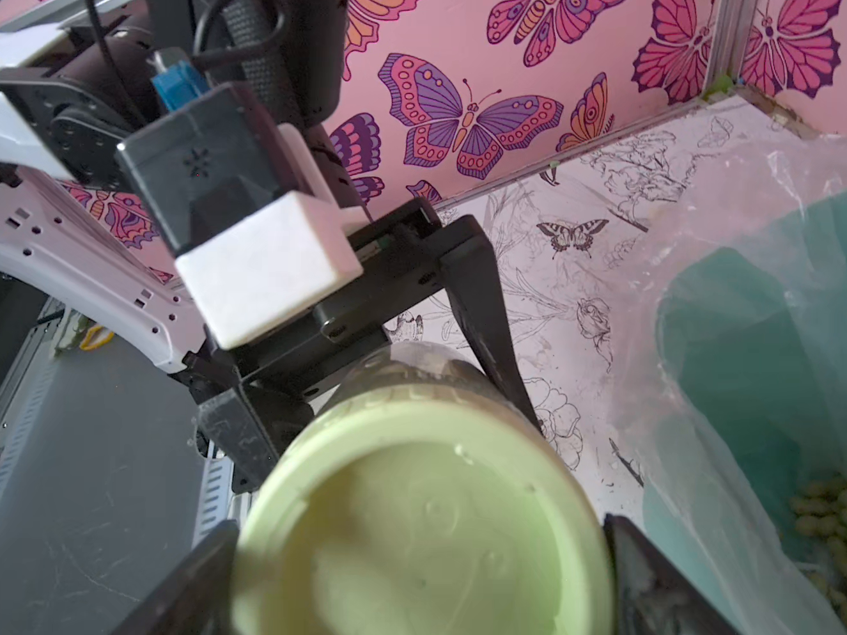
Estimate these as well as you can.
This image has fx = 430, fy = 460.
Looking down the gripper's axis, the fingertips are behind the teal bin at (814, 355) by 127 mm.
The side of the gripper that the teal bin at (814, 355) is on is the right.
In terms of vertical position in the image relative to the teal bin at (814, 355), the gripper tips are further down.
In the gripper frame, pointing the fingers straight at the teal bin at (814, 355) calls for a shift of 203 mm to the right and 36 mm down.
